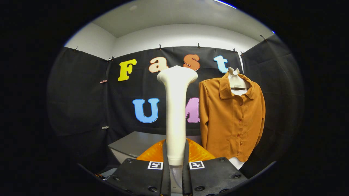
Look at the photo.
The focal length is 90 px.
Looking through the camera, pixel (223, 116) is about 41.3 cm away.
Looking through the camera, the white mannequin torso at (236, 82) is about 41.9 cm away.
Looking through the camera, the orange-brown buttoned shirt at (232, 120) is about 40.5 cm away.
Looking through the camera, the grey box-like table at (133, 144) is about 45.2 cm away.
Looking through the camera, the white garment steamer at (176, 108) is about 13.0 cm away.
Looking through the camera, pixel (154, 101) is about 100.0 cm away.
